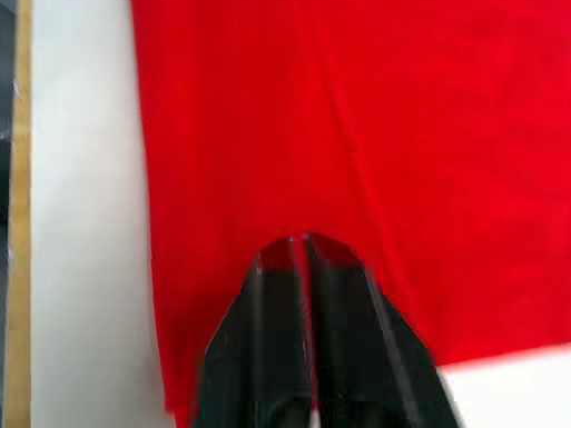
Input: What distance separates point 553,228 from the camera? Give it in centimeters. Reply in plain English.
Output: Measured from the camera, point 553,228 is 16.3 centimeters away.
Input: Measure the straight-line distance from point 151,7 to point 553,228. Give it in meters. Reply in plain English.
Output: A straight line from point 151,7 to point 553,228 would be 0.175 meters long.
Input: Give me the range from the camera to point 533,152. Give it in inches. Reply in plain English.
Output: Along the camera's viewing axis, point 533,152 is 6.9 inches out.
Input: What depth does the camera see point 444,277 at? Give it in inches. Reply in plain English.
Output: Relative to the camera, point 444,277 sits at a depth of 5.8 inches.
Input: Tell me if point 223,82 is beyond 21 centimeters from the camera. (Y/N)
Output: N.
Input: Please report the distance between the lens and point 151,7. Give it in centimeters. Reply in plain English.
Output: From the lens, point 151,7 is about 16.8 centimeters away.
